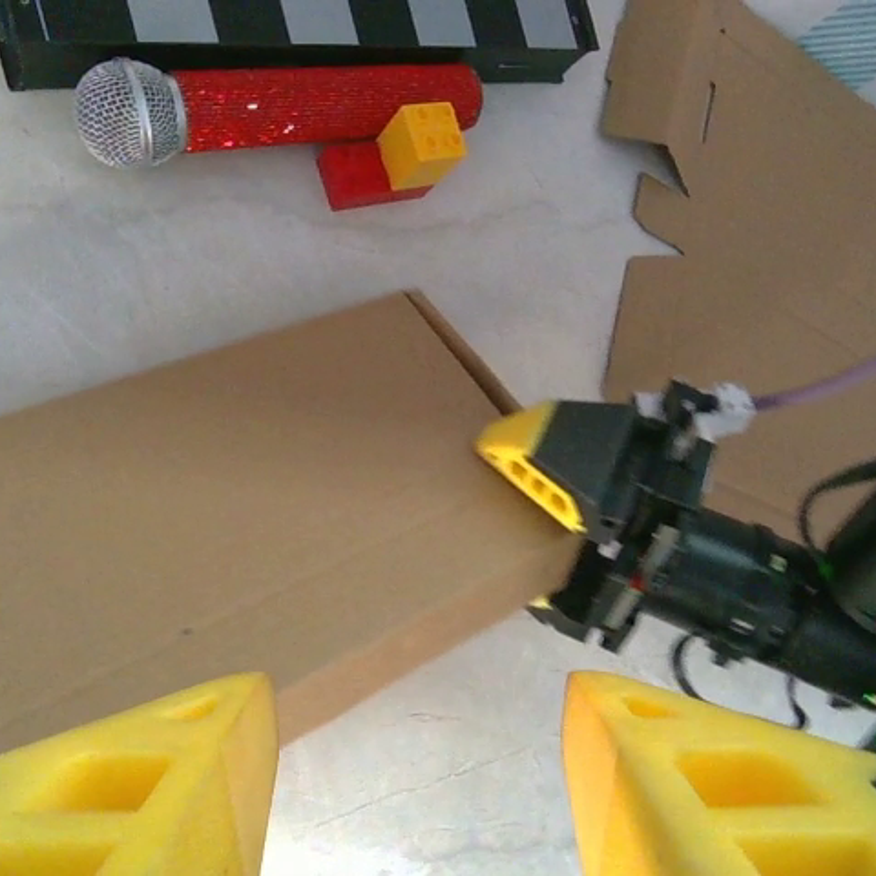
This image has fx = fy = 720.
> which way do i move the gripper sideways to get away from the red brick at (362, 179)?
right
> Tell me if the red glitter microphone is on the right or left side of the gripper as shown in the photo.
left
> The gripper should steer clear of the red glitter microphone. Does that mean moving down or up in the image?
down
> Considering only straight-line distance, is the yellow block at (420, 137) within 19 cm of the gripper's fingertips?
No.
